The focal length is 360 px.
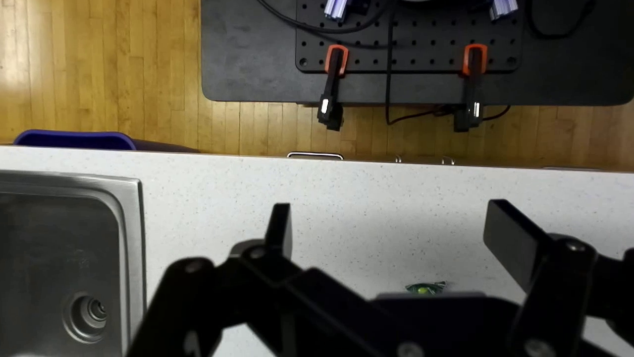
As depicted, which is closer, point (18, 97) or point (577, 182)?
point (577, 182)

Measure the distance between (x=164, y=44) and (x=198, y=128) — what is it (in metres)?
0.362

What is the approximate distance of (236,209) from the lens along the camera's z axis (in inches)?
22.26

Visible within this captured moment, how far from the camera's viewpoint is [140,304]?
1.980ft

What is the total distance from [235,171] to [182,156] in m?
0.089

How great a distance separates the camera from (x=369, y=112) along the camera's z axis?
54.46 inches

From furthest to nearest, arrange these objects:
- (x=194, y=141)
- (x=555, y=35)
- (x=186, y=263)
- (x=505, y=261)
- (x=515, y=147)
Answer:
(x=194, y=141), (x=515, y=147), (x=555, y=35), (x=505, y=261), (x=186, y=263)

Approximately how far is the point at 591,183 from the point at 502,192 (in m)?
0.114

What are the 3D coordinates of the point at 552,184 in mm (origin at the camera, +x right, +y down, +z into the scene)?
(320, 14, 499)

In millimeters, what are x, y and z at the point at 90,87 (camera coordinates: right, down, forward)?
(-972, -367, 1528)

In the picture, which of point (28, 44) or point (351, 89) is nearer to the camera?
point (351, 89)

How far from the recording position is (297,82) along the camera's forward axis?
53.0 cm

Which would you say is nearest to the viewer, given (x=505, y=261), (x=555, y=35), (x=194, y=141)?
(x=505, y=261)

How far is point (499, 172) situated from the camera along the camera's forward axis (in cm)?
50.7

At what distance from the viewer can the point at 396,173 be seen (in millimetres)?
526

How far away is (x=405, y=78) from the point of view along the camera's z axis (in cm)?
50.8

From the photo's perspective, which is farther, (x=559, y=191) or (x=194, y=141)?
(x=194, y=141)

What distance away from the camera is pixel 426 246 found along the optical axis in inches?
20.89

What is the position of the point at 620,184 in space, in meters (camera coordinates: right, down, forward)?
(0.405, 0.014, 0.488)

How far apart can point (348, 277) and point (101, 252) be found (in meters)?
0.530

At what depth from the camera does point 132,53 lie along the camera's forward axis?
58.54 inches

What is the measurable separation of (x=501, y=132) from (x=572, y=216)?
2.977ft

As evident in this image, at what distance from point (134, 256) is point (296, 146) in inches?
35.42
